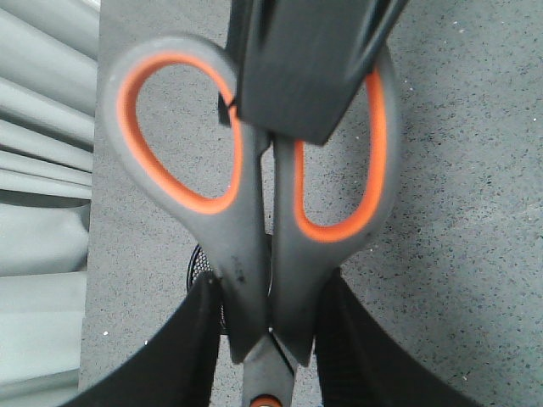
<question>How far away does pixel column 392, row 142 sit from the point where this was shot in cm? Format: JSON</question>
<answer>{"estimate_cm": 10.5}</answer>
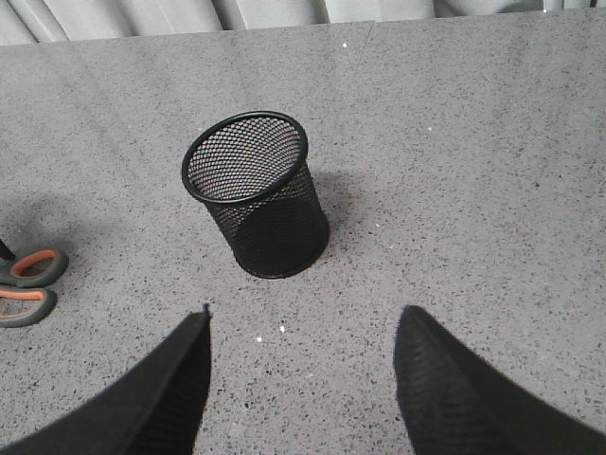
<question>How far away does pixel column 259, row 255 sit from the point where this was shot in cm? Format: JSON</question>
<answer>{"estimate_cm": 34.0}</answer>
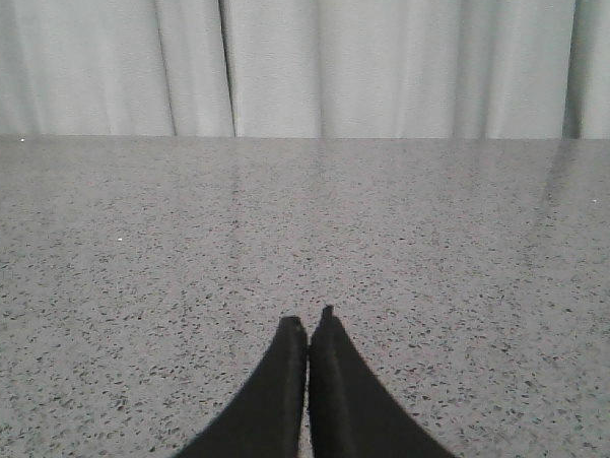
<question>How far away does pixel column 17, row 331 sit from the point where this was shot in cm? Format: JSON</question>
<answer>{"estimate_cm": 26.4}</answer>
